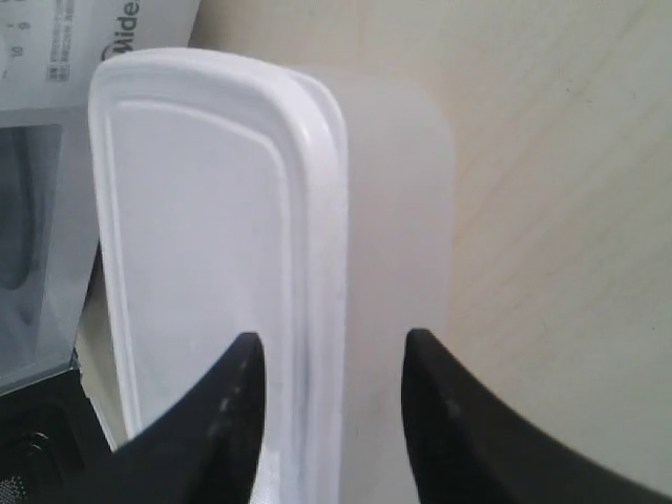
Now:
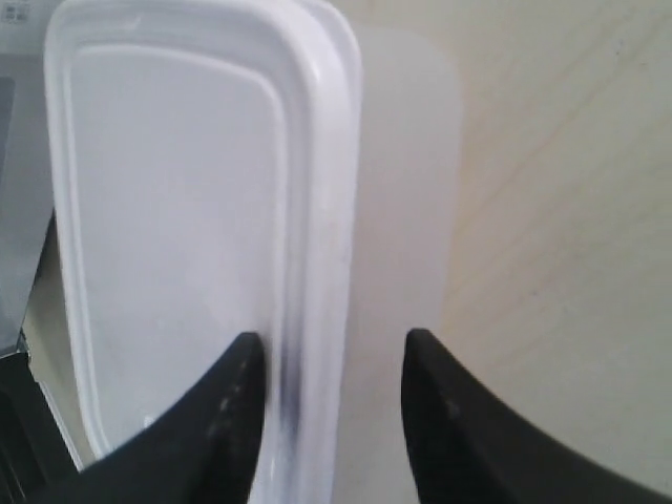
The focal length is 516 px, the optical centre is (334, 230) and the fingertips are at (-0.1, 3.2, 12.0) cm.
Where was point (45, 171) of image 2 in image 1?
[91, 206]
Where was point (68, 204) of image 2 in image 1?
[112, 234]
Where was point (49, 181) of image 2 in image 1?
[95, 214]
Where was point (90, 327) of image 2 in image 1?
[132, 345]
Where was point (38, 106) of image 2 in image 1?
[83, 149]
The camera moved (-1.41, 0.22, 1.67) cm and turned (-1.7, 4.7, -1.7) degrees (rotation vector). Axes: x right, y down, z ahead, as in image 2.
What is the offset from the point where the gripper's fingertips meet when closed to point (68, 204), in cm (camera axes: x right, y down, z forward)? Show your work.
In image 1: (112, 234)
Lens distortion: small, but the shift is too small to rely on once the turn is undone
Depth by eye ≈ 18.4 cm
Right of the camera = (x − centre x) × depth / focal length = (68 − 334) × 18.4 / 516 = -9.5 cm
Down from the camera = (y − centre y) × depth / focal length = (204 − 230) × 18.4 / 516 = -0.9 cm
From the fingertips = (right, down, depth) − fingertips = (-9.5, -0.9, 18.4) − (-0.1, 3.2, 12.0) = (-9.4, -4.1, 6.4) cm
If I closed now, would that point be between the fingertips? no
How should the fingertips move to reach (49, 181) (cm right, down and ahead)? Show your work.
In image 1: (95, 214)
Lens distortion: small
Without the rotation = (95, 214) rotated by (1.7, -4.7, 1.7) degrees = (42, 190)
Disparity in y = 190 − 181 = 9 px, too small to triangulate
Depth by eye ≈ 29.1 cm
Right of the camera ≈ -15.8 cm
Down from the camera ≈ -2.7 cm
From the fingertips = (right, down, depth) − fingertips = (-15.8, -2.7, 29.1) − (-0.1, 3.2, 12.0) = (-15.7, -5.9, 17.1) cm
If I closed now, would that point be between the fingertips? no
